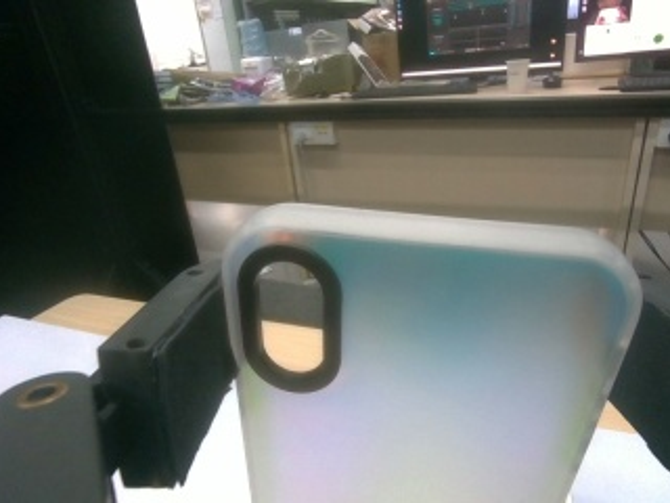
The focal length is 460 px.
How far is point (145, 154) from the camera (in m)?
1.391
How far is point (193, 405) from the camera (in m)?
0.079
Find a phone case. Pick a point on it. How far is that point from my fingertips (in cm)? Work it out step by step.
Where the fingertips would meet: at (404, 278), depth ≈ 11.2 cm
Phone case: at (480, 311), depth ≈ 7.6 cm
Forward = object depth - fingertip depth = 7.6 - 11.2 = -3.6 cm
Right of the fingertips ≈ 1.0 cm
Down from the fingertips ≈ 0.3 cm
Distance = √(forward² + right² + down²) = √((-3.6)² + 1.0² + 0.3²) = 3.7 cm
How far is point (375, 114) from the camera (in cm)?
133.2
